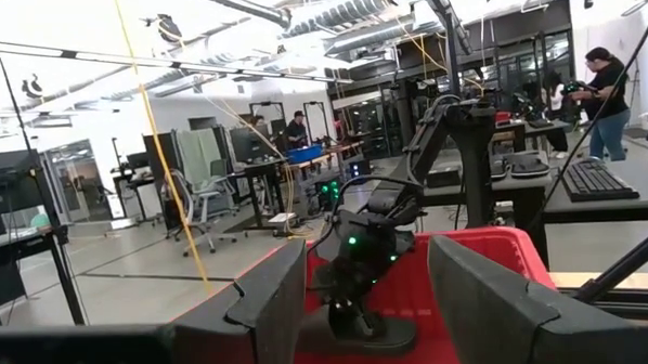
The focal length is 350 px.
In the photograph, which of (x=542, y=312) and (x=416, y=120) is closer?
(x=542, y=312)

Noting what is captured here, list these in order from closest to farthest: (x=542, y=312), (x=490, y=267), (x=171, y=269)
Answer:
1. (x=542, y=312)
2. (x=490, y=267)
3. (x=171, y=269)

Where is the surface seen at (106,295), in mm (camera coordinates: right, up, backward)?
(-2203, -1149, -3558)

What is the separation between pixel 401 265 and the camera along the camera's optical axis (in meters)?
0.584

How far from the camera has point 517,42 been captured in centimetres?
498.7

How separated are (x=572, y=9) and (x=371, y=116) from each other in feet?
10.694

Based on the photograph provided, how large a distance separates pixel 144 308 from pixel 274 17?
358.7 centimetres

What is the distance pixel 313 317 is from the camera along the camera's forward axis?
53.2cm

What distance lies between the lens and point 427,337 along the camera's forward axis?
0.569 meters

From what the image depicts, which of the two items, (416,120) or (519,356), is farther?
(416,120)

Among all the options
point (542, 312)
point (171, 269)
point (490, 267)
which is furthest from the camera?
point (171, 269)

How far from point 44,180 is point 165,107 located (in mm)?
4137

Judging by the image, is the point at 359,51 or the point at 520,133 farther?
the point at 359,51

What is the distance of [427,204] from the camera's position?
1.221 meters

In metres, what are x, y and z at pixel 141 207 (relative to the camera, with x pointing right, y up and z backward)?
(-3.247, -0.455, -6.276)

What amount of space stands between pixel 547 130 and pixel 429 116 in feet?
10.760

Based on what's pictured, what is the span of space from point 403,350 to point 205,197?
448.1 centimetres

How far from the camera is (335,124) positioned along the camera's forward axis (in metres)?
6.134

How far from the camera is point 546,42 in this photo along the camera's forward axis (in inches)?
195.78

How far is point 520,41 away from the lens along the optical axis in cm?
498.1

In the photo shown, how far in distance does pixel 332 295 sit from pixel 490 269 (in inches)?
18.10

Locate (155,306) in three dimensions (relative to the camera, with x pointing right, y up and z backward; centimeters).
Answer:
(-150.2, -110.7, -312.5)

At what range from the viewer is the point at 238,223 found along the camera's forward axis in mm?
5152
